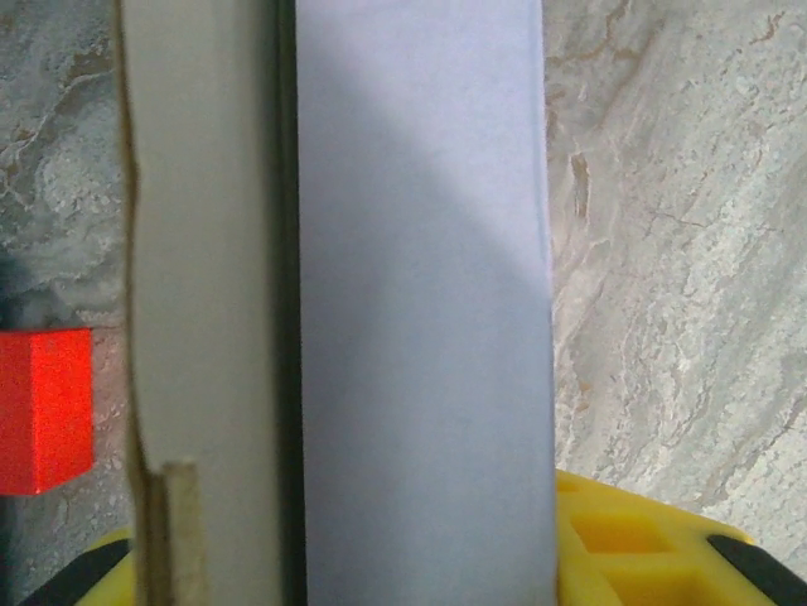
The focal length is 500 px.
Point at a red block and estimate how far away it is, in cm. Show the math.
Pixel: (46, 366)
Edge pixels: (46, 331), (46, 490)
Size in pixels = 490 - 331 = 159 px
True size ≈ 5.9 cm
Depth = focal length × true size / size in pixels = 500 × 5.9 / 159 = 18.6 cm
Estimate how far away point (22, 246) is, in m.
0.210
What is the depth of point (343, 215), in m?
0.055
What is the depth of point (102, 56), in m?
0.206
